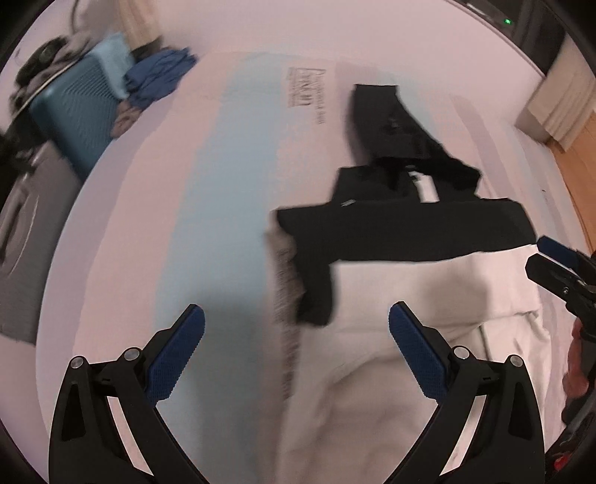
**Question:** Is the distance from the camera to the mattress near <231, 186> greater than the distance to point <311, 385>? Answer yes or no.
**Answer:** Yes.

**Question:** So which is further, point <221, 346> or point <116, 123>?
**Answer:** point <116, 123>

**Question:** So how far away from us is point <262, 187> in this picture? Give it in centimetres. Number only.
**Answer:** 35.5

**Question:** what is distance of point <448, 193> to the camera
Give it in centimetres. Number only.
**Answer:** 36.2

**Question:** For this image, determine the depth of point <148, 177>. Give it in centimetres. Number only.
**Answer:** 34.9

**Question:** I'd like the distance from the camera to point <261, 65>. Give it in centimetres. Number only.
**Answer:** 52.3

